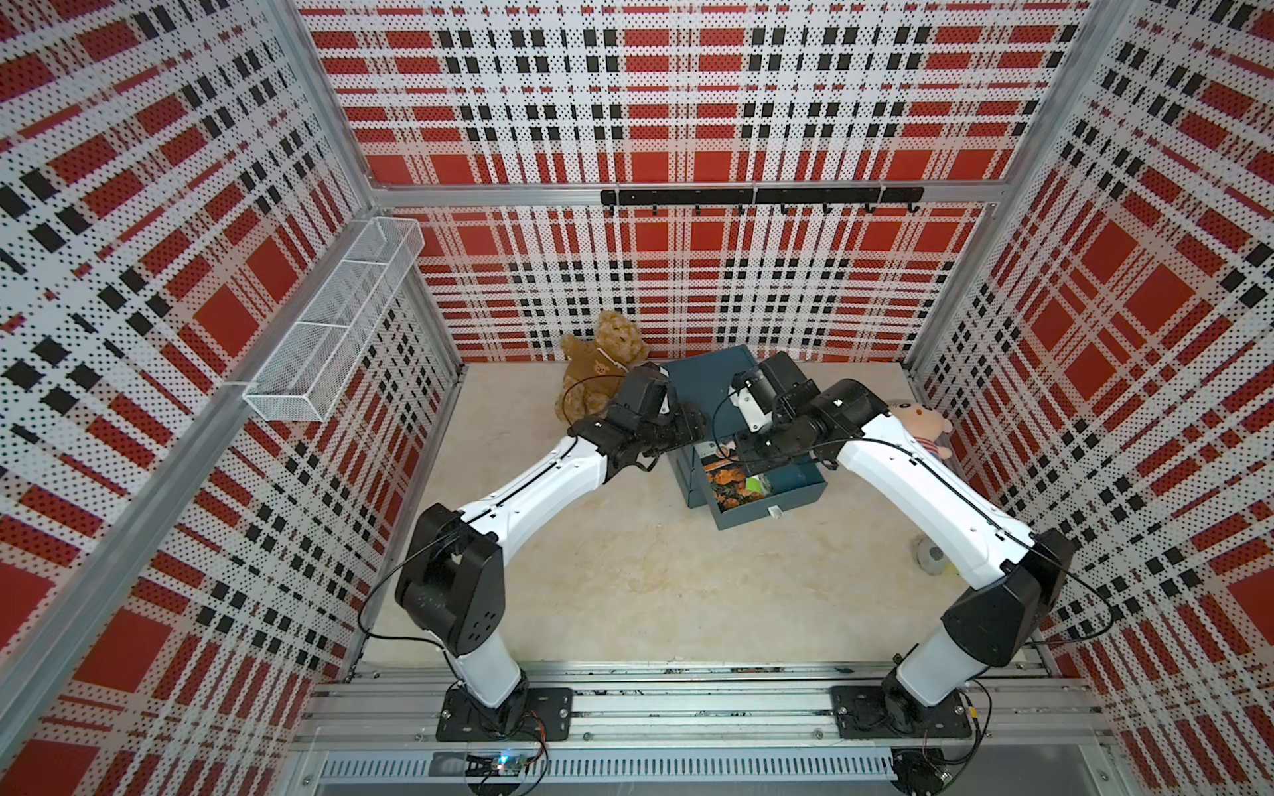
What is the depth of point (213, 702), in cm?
60.5
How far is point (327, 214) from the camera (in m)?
0.82
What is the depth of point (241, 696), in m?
0.64
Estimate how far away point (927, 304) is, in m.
1.14
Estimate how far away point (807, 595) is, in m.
0.87
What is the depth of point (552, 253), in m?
1.04
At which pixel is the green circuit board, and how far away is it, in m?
(477, 766), 0.731 m
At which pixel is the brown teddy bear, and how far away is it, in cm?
(597, 367), 112.0 cm
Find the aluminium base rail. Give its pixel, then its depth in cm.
(644, 700), 77.5 cm
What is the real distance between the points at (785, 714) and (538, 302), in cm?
96.3
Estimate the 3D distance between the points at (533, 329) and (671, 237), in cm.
42.9
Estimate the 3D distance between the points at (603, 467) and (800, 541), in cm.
50.6
